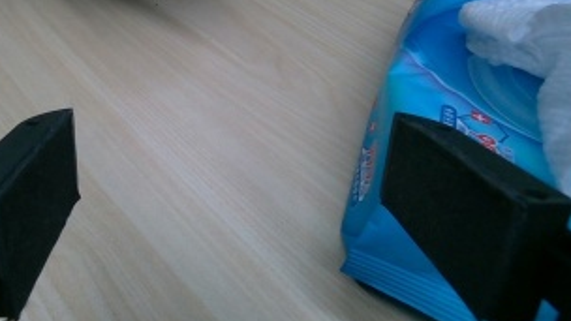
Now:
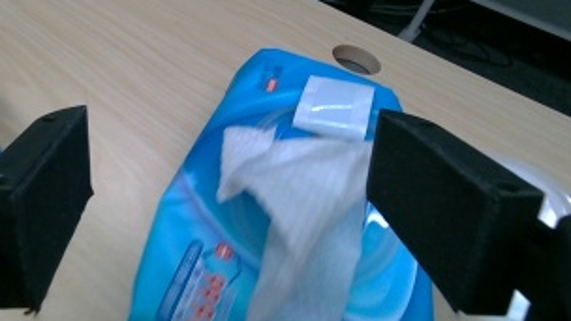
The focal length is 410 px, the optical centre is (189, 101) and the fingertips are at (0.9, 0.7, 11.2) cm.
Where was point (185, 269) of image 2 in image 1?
[448, 123]
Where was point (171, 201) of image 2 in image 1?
[403, 74]
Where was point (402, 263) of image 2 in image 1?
out of view
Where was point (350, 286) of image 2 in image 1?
out of view
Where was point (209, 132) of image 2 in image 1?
[425, 20]
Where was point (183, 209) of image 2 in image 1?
[420, 80]
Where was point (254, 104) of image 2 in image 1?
out of view
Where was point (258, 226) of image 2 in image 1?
[512, 97]
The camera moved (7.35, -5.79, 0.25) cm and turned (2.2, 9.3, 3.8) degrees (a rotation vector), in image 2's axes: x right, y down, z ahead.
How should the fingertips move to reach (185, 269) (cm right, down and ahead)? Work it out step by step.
Match in image 1: (448, 123)
Lens distortion: small
Corrected for the turn = (448, 123) rotated by (-2.2, -9.3, -3.8) degrees = (365, 123)
Parallax in x = 365 - 185 = 180 px
Pixels from centre = 365 - 189 = 176 px
Depth = (focal length * move right - pixels from centre * move ahead) / parallax = (410 * 7.35 - 176 * 0.25) / 180 = (3013.5 - 44) / 180 = 2969.5 / 180 = 16.5 cm
Right of the camera = (x - centre x) * depth / focal length = (185 - 189) * 16.5 / 410 = -0.2 cm
Down from the camera = (y - centre y) * depth / focal length = (269 - 101) * 16.5 / 410 = 6.8 cm
Offset = (right, down, depth) - fingertips = (-0.2, 6.8, 16.5) - (0.9, 0.7, 11.2) = (-1.1, 6.1, 5.3) cm
Between the fingers? no
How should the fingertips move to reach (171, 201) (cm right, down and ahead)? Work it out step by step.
Match in image 1: (403, 74)
Lens distortion: small
Corrected for the turn = (403, 74) rotated by (-2.2, -9.3, -3.8) degrees = (322, 80)
Parallax in x = 322 - 171 = 151 px
Pixels from centre = 322 - 189 = 133 px
Depth = (focal length * move right - pixels from centre * move ahead) / parallax = (410 * 7.35 - 133 * 0.25) / 151 = (3013.5 - 33.25) / 151 = 2980.25 / 151 = 19.7 cm
Right of the camera = (x - centre x) * depth / focal length = (171 - 189) * 19.7 / 410 = -0.9 cm
Down from the camera = (y - centre y) * depth / focal length = (201 - 101) * 19.7 / 410 = 4.8 cm
Offset = (right, down, depth) - fingertips = (-0.9, 4.8, 19.7) - (0.9, 0.7, 11.2) = (-1.8, 4.1, 8.5) cm
Between the fingers? no
